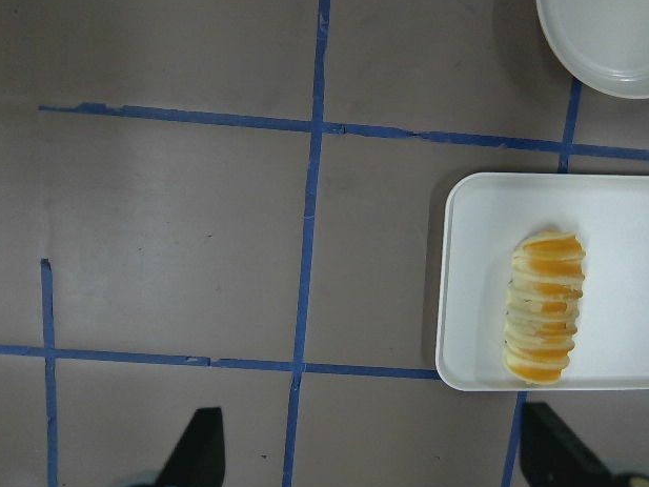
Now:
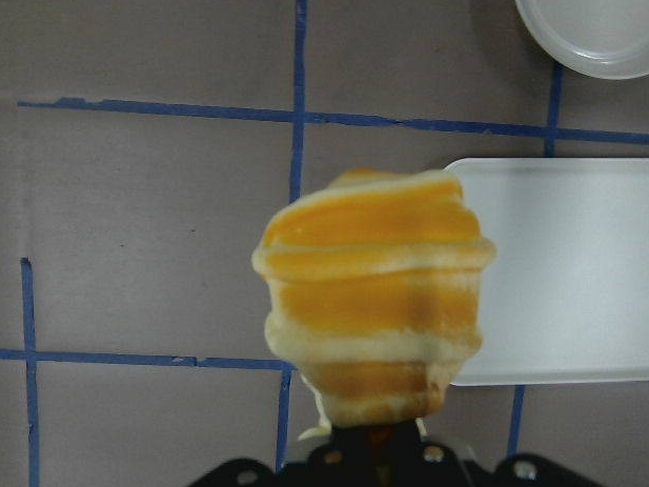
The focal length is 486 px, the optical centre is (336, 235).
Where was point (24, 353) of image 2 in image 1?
[44, 351]
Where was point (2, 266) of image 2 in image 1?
[22, 266]
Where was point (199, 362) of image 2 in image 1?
[212, 362]
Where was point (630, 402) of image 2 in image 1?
[630, 411]
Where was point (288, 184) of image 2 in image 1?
[304, 193]
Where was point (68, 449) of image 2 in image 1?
[85, 442]
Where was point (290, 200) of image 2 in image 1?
[305, 208]
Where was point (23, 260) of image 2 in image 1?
[43, 261]
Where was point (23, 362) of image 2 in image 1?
[43, 359]
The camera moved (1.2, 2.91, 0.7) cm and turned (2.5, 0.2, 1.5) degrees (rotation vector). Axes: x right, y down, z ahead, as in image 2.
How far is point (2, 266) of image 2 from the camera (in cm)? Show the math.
Match in image 1: (22, 266)
Lens distortion: small
With the camera's turn undone = (22, 266) rotated by (-2.5, -0.2, -1.5) degrees = (19, 296)
Shift in y = 296 - 266 = 30 px
Pixels from centre = 296 - 235 = 61 px
Depth = (focal length * move down - pixels from centre * move ahead) / shift = (486 * 2.91 - 61 * 0.7) / 30 = (1414.26 - 42.7) / 30 = 1371.56 / 30 = 45.7 cm
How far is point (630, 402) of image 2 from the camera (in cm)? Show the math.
Match in image 1: (630, 411)
Lens distortion: small
With the camera's turn undone = (630, 411) rotated by (-2.5, -0.2, -1.5) degrees = (637, 427)
Shift in y = 427 - 402 = 25 px
Pixels from centre = 427 - 235 = 192 px
Depth = (focal length * move down - pixels from centre * move ahead) / shift = (486 * 2.91 - 192 * 0.7) / 25 = (1414.26 - 134.4) / 25 = 1279.86 / 25 = 51.2 cm
